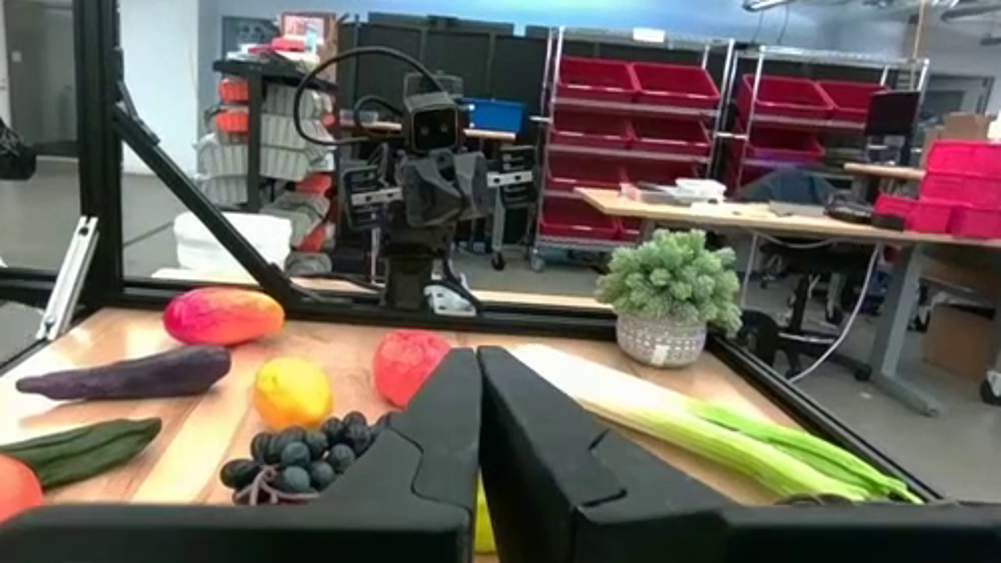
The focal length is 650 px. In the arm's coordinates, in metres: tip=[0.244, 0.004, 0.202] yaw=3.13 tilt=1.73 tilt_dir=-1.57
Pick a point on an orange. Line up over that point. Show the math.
Orange: at (294, 388)
Spot straight below the gripper: below the picture
Error right in the picture: about -0.087 m
Error up in the picture: about 0.350 m
Picture right, in the arm's axes = (cos(yaw), sin(yaw)) = (cos(3.13), sin(3.13)) = (-1.000, 0.012)
Picture up, in the arm's axes = (-sin(yaw), cos(yaw)) = (-0.012, -1.000)
Move = error right * picture right + error up * picture up = -0.087 * (-1.000, 0.012) + 0.350 * (-0.012, -1.000) = (0.083, -0.351) m
Target = tip + move = (0.244, 0.004) + (0.083, -0.351) = (0.327, -0.347) m
Distance to move = sqrt(0.083^2 + (-0.351)^2) = 0.361 m
Lined up already (within 0.02 m)? 0.361 >= 0.02, so no
